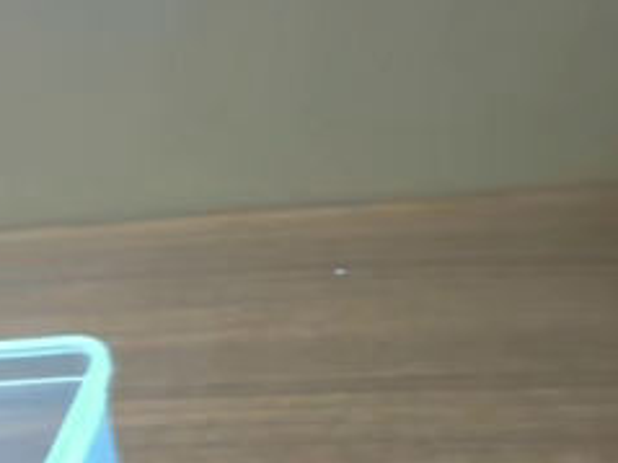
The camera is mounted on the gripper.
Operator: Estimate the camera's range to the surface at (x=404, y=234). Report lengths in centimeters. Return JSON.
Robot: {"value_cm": 58.1}
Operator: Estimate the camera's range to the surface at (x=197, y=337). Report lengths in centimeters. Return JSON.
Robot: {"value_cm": 49.8}
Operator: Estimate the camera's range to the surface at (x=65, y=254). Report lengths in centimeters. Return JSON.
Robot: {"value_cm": 62.5}
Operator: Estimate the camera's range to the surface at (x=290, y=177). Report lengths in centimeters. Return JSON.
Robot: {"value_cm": 64.2}
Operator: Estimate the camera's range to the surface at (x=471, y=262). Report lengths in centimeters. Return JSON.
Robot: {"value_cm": 53.4}
